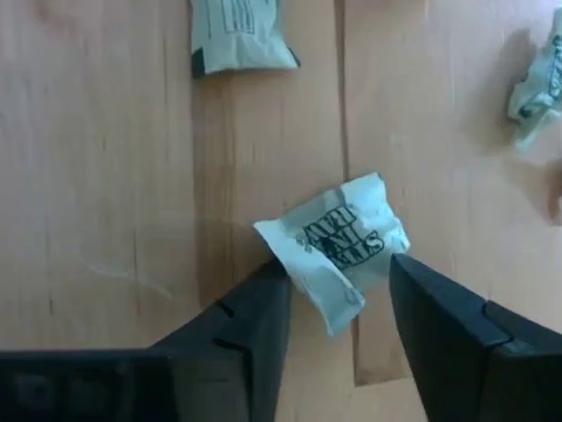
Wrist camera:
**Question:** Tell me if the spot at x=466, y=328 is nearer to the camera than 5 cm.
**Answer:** No.

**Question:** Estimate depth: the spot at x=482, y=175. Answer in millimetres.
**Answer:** 123 mm, roughly.

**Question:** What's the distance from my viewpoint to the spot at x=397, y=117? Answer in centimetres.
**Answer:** About 11.8 cm from the camera.

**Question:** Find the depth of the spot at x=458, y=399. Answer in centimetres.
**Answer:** Looks like 6.6 cm.

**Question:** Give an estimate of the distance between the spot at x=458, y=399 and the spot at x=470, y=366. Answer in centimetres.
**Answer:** Close to 0.9 cm.

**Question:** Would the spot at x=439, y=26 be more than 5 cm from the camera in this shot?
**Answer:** Yes.

